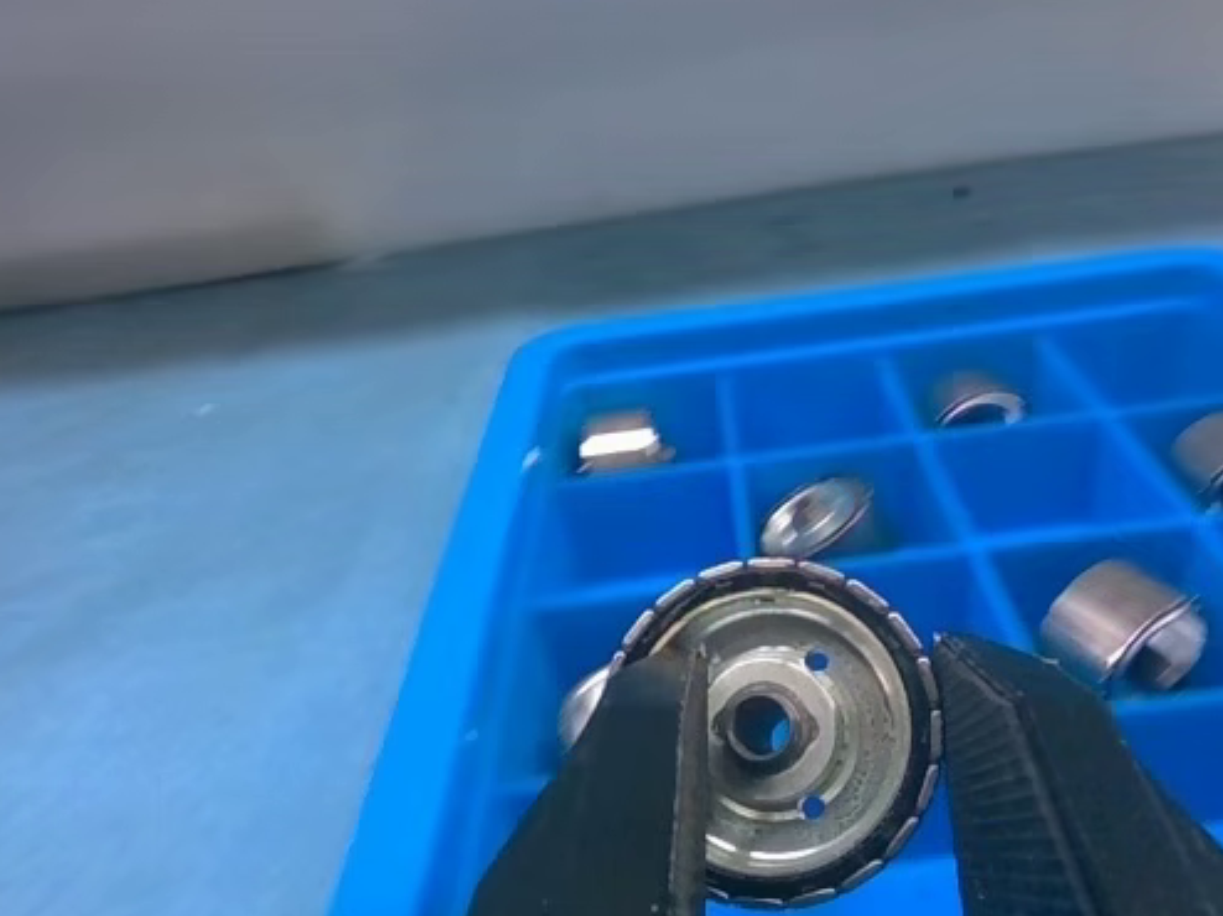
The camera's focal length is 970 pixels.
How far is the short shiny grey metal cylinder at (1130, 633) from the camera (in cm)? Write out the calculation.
Actual size ~ 3.1 cm
Opposite edges: (1061, 596), (1192, 667)
Size in the image = sqrt((1192 - 1061)**2 + (667 - 596)**2) = 149 px
Depth = focal length * actual size / size in the image = 970 * 3.1 / 149 = 20.2 cm
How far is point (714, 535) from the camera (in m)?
0.272
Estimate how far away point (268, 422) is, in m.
0.447
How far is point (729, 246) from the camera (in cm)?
55.3
